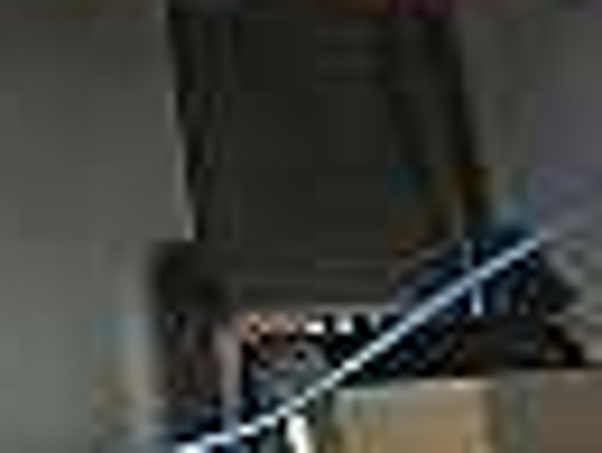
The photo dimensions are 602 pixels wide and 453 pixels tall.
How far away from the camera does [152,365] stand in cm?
40.6

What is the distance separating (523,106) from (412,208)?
98 millimetres

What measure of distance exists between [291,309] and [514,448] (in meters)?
0.222

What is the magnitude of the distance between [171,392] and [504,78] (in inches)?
11.47

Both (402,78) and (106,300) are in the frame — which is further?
(402,78)

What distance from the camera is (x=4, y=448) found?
38.4 cm

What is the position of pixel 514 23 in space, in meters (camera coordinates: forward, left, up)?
(0.556, -0.136, 0.129)

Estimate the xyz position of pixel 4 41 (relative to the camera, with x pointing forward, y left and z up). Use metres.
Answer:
(0.425, 0.148, 0.092)

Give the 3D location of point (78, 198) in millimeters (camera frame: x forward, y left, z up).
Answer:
(417, 110, 13)

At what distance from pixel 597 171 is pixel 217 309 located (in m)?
0.288

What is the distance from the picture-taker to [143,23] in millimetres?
452

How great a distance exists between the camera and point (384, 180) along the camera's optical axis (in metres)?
0.519

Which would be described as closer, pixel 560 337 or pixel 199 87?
pixel 560 337

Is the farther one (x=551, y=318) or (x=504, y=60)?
(x=504, y=60)

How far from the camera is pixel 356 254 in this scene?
0.492 meters

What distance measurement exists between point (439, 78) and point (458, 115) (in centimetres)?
3.0

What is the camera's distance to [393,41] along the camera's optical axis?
565mm

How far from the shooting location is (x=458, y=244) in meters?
0.522

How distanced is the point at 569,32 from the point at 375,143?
0.158 metres

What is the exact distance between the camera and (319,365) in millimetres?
354

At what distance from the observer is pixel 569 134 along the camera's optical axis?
550 millimetres
